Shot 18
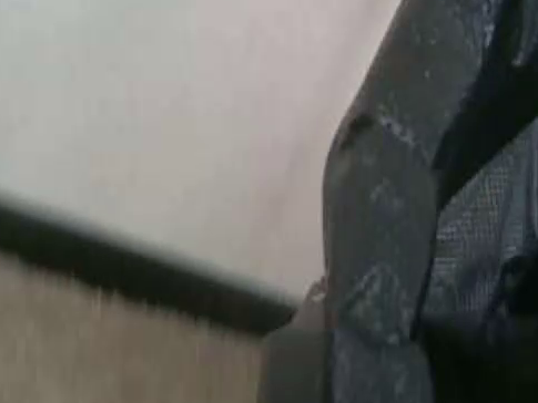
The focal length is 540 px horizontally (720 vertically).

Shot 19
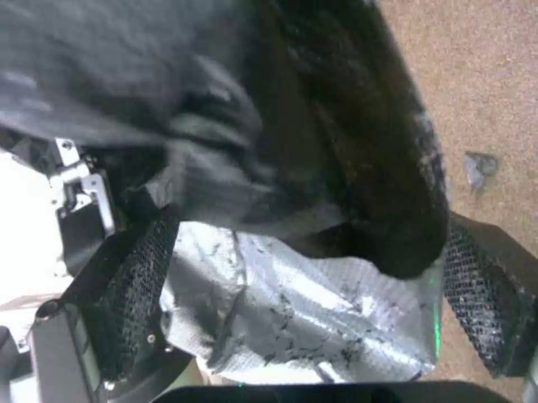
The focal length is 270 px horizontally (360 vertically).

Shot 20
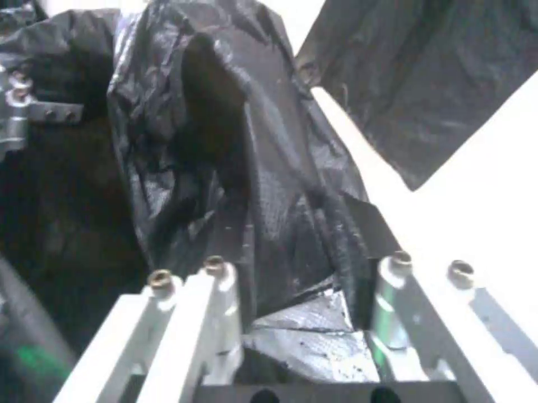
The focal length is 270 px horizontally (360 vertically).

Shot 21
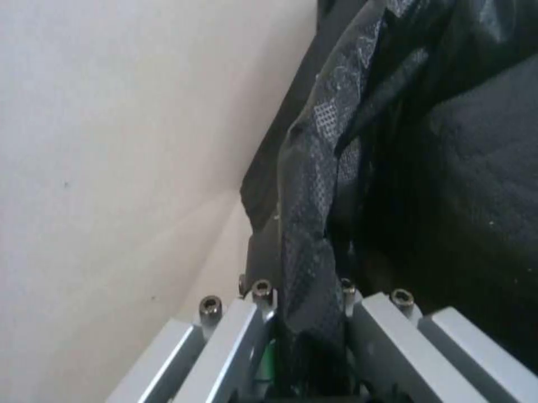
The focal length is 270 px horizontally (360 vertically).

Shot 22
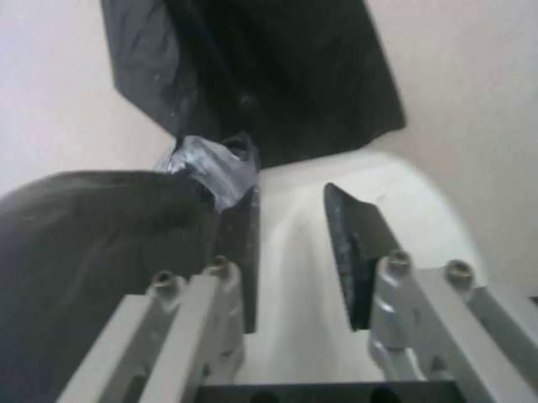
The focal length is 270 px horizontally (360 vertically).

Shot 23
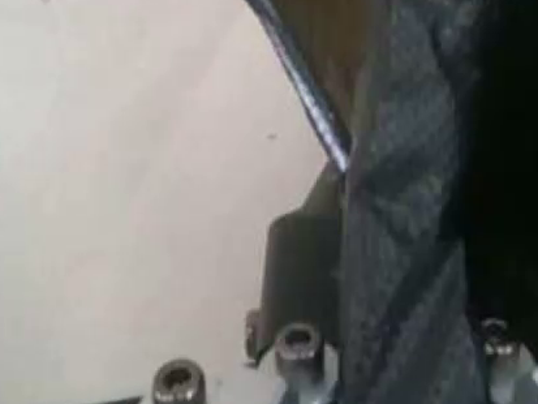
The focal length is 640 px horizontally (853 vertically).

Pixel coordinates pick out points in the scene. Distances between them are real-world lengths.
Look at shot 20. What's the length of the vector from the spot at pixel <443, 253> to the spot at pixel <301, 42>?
About 30.0 centimeters apart.
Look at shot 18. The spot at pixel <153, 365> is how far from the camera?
Maybe 50.3 centimeters.
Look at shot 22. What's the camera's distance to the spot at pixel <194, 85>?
Approximately 28.0 centimeters.
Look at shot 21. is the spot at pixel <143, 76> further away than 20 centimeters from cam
Yes.
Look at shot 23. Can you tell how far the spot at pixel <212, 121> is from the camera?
44.2 centimeters.
